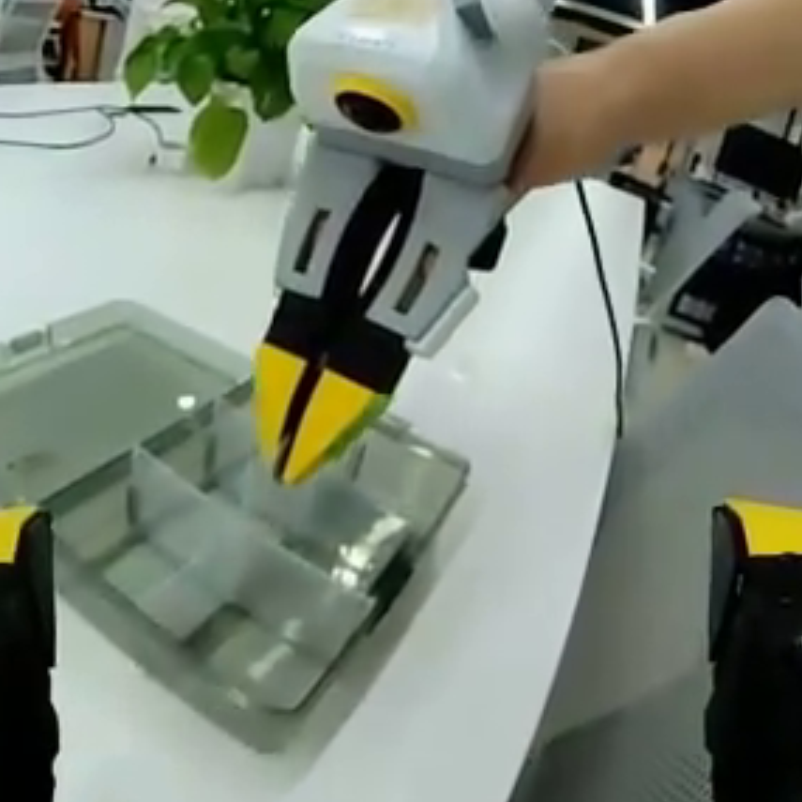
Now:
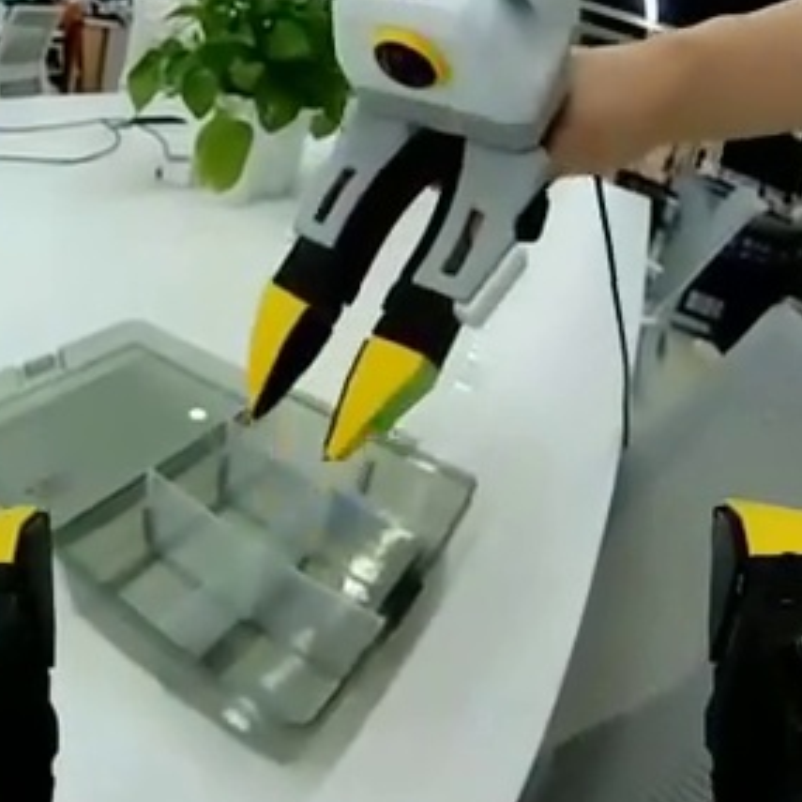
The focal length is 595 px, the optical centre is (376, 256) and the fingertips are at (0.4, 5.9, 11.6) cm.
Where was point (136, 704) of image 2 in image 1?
[115, 689]
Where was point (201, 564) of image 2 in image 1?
[186, 545]
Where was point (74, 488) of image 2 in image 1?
[58, 463]
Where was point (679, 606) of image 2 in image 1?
[676, 603]
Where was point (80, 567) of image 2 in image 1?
[62, 545]
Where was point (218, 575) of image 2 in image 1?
[203, 557]
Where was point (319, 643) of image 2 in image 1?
[308, 631]
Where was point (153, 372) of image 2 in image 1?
[142, 352]
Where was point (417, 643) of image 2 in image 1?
[407, 630]
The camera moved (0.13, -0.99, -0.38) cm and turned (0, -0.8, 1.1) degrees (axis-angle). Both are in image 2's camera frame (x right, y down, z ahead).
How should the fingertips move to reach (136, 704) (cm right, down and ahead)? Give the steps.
In image 1: (115, 689)
Lens distortion: too large to triangulate
Depth ≈ 15.9 cm
Right of the camera ≈ -8.8 cm
Down from the camera ≈ 16.6 cm
Offset = (right, down, depth) - fingertips = (-8.8, 16.6, 15.9) - (0.4, 5.9, 11.6) = (-9.2, 10.7, 4.3) cm
Between the fingers? no
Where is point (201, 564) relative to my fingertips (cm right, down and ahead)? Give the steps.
In image 1: (186, 545)
Lens distortion: too large to triangulate
Depth ≈ 22.1 cm
Right of the camera ≈ -7.5 cm
Down from the camera ≈ 13.1 cm
Offset = (right, down, depth) - fingertips = (-7.5, 13.1, 22.1) - (0.4, 5.9, 11.6) = (-7.9, 7.2, 10.5) cm
Between the fingers? no
